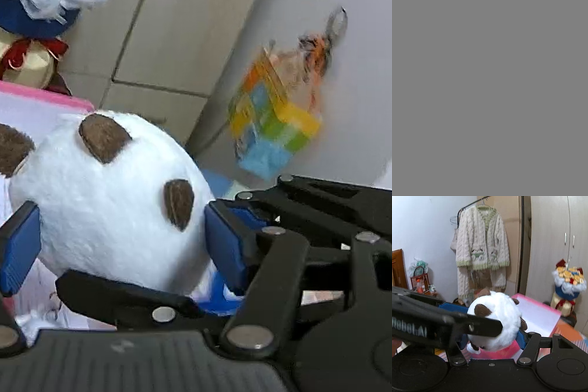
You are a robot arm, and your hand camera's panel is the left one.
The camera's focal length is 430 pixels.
From the look of it, the white plush ball near <109, 198> is 13.3 cm from the camera.
Along the viewing axis, the spot at <208, 126> lies beyond the spot at <257, 307> by 133.5 cm.
The direct distance between the white plush ball near <109, 198> and the spot at <208, 126> works out to 130.1 cm.
The distance between the camera and the spot at <295, 210> comes out to 19.6 cm.
The direct distance between the spot at <257, 307> and the spot at <172, 134> works out to 134.6 cm.
